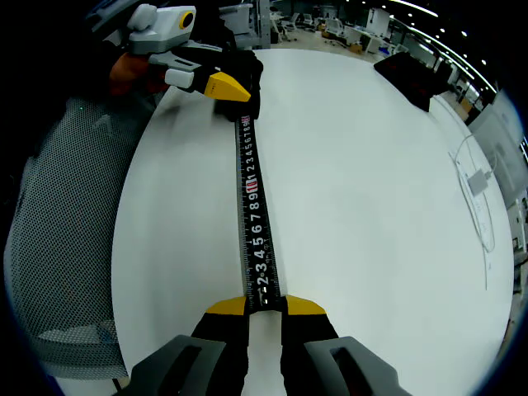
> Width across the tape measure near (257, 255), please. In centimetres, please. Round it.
~2 cm
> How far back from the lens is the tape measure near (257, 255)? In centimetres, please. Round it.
~12 cm
